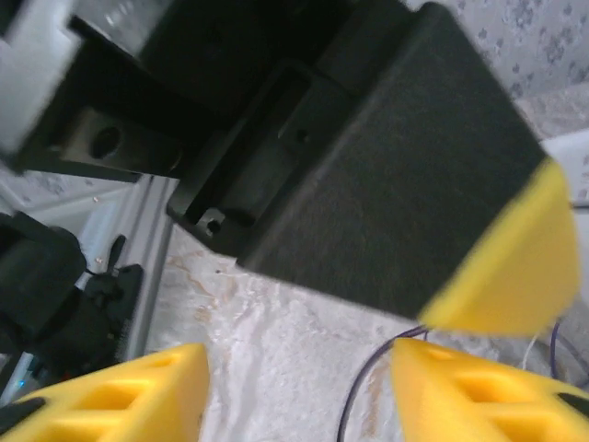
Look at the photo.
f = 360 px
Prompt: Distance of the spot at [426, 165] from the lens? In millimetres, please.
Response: Approximately 61 mm.

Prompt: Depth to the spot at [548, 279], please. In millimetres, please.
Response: Approximately 68 mm.

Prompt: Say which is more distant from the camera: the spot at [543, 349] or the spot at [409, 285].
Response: The spot at [543, 349].

